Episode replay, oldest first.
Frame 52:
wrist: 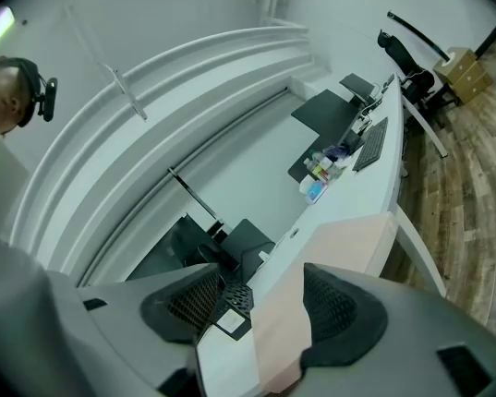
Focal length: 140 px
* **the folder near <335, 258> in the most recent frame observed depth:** 8.6 in
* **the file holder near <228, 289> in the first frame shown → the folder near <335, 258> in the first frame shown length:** 14.0 in
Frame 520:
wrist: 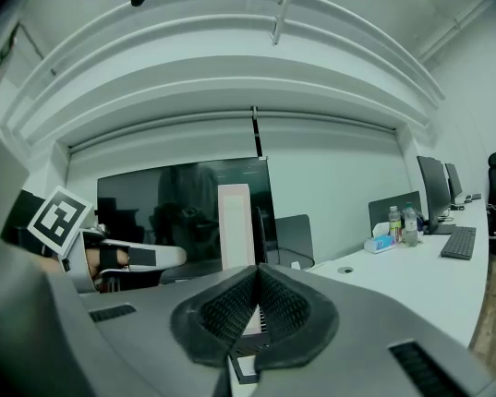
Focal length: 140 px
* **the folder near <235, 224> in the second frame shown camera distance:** 6.1 in
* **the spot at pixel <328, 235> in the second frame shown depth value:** 33.5 in
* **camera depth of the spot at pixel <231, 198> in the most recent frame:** 6.3 in
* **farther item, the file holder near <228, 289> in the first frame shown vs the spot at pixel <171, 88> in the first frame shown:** The spot at pixel <171, 88> in the first frame shown
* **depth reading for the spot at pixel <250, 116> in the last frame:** 36.7 in
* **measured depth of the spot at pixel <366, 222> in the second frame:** 34.9 in
